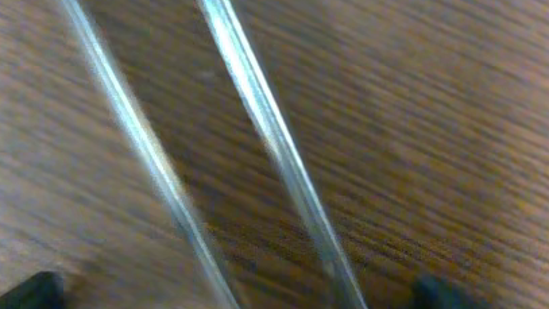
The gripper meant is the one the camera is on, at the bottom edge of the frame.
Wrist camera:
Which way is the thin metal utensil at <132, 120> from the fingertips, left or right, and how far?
left: 2.3 centimetres
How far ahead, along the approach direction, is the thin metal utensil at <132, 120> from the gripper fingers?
2.3 centimetres
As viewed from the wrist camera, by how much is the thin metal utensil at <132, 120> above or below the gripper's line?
up: 3.1 centimetres
